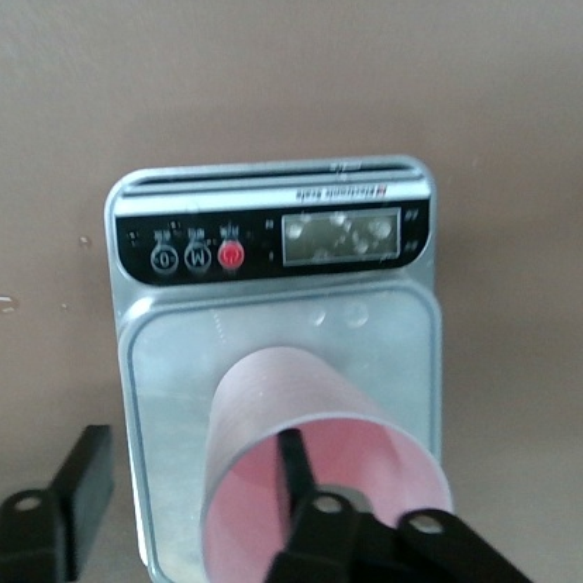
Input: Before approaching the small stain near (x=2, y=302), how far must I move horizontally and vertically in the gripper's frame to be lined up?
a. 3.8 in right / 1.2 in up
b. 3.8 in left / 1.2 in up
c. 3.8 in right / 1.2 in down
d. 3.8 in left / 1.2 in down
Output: b.
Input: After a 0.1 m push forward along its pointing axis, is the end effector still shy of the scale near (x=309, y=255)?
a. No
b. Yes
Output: a.
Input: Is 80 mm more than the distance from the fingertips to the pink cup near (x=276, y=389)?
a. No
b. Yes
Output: b.
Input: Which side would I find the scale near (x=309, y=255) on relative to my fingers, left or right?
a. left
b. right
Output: b.
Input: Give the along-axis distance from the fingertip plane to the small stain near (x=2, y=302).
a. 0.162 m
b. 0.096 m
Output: b.
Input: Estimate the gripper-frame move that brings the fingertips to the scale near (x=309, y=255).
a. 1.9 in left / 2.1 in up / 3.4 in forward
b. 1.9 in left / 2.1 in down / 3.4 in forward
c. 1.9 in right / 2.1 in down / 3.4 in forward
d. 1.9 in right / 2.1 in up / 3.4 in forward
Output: d.
